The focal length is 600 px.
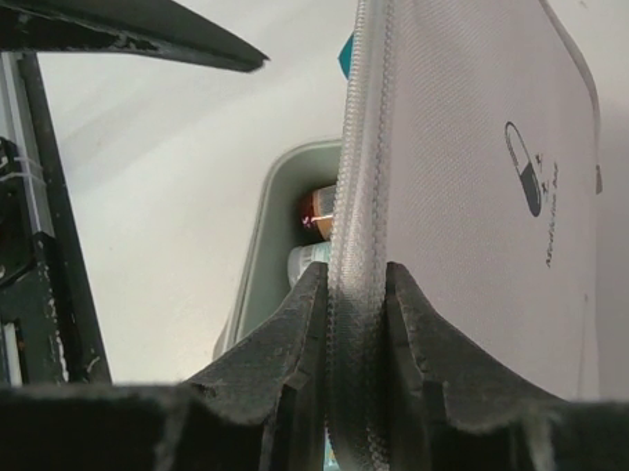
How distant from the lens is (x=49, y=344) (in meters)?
0.58

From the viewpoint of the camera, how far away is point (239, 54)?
0.594ft

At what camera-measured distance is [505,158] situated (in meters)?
0.21

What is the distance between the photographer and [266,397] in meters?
0.07

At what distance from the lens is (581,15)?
0.48 m

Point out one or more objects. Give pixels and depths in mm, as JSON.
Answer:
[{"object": "pill logo", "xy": [528, 174], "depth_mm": 228}]

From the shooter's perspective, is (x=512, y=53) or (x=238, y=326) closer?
(x=512, y=53)

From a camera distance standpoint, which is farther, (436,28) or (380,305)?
(436,28)

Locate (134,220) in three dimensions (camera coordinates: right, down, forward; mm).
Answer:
(-177, -16, 606)

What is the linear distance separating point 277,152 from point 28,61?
0.45 meters

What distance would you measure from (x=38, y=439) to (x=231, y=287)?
49.3 centimetres

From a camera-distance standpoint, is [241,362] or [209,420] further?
[241,362]

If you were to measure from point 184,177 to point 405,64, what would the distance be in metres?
0.47

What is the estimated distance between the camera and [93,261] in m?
0.61

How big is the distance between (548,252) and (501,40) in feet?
0.30

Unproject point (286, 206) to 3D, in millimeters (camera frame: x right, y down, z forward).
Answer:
(-20, -22, 457)

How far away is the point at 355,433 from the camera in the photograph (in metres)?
0.12

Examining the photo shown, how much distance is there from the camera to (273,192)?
44.4 centimetres
